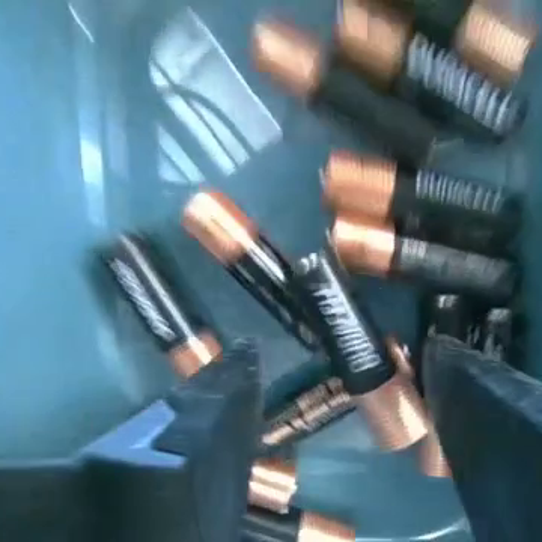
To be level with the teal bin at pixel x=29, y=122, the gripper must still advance 41 mm.
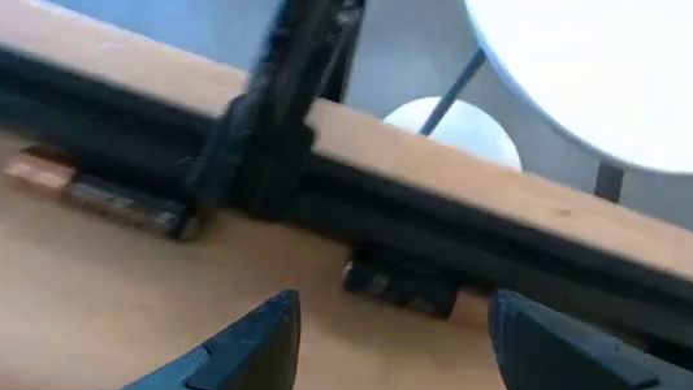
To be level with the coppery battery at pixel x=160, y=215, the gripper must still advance 14 mm.
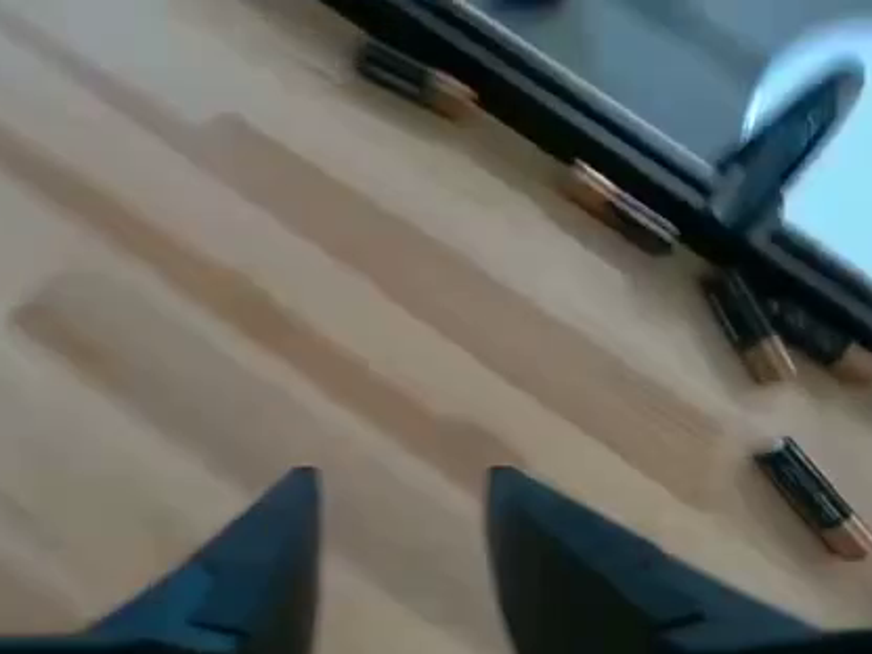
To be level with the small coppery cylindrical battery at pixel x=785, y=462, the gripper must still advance 127 mm.
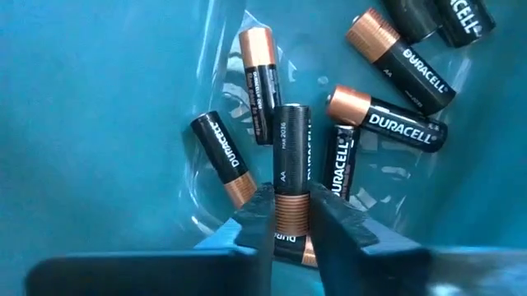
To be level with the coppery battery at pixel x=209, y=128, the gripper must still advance 19 mm.
